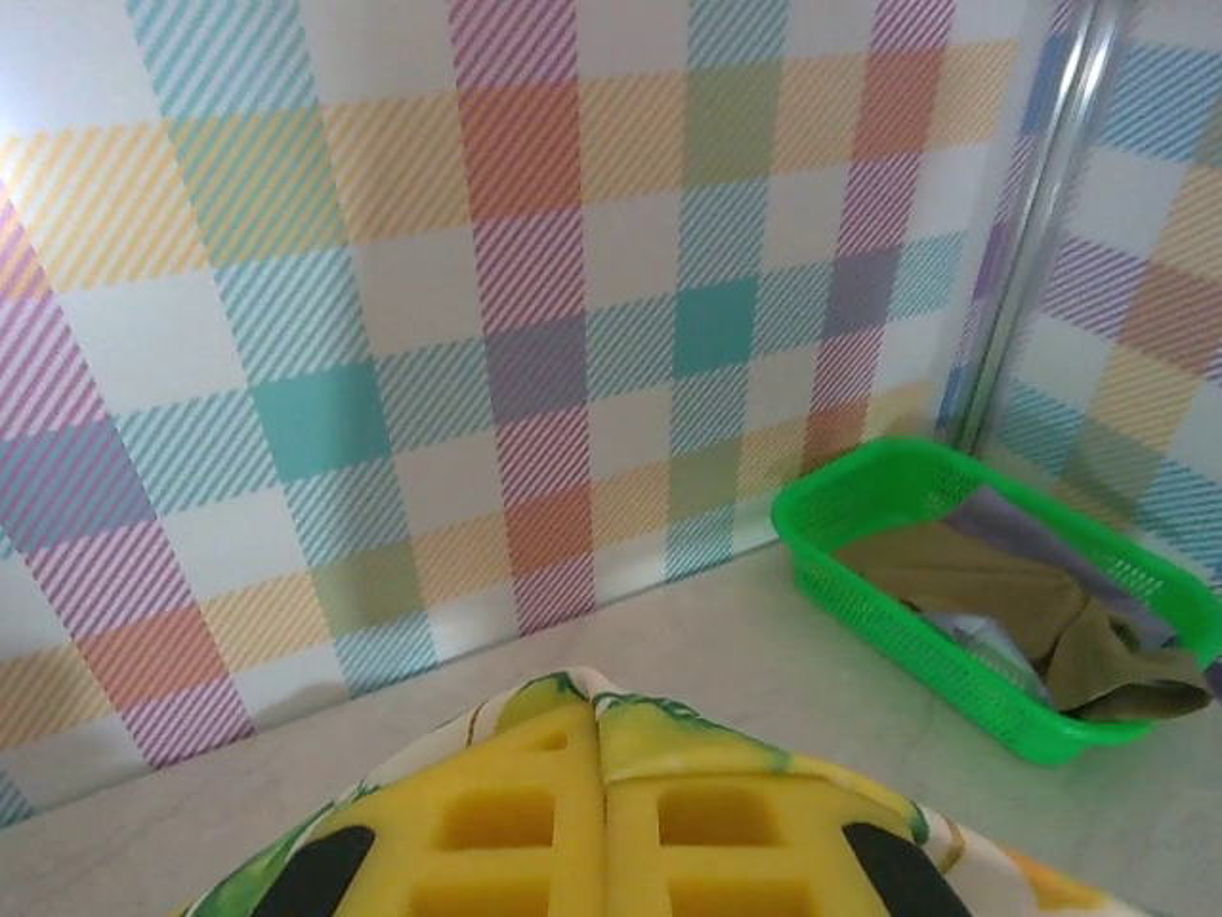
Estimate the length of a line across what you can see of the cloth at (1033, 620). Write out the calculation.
Actual span ≈ 32.4 cm
Edge pixels: (894, 529), (1176, 715)
Apparent span = √((1176 − 894)² + (715 − 529)²) = 338 px
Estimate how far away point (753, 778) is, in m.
0.071
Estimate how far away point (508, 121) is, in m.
0.512
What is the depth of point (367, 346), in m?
0.551
